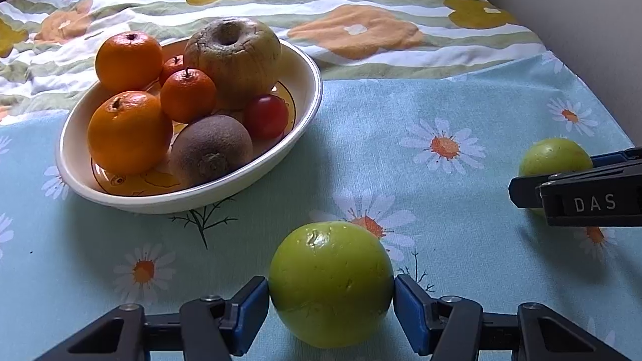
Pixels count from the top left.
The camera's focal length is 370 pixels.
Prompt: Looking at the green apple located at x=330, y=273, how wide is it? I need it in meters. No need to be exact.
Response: Just about 0.05 m.

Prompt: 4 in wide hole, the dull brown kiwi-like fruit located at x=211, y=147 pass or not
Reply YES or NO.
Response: YES.

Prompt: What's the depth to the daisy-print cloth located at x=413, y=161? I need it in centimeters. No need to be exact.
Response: 25 cm.

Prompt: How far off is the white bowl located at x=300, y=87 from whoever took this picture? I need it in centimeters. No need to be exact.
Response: Somewhere near 26 cm.

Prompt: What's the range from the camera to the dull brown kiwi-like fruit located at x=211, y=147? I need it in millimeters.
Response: The camera is 189 mm from the dull brown kiwi-like fruit located at x=211, y=147.

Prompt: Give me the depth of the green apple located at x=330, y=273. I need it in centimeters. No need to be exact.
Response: Somewhere near 13 cm.

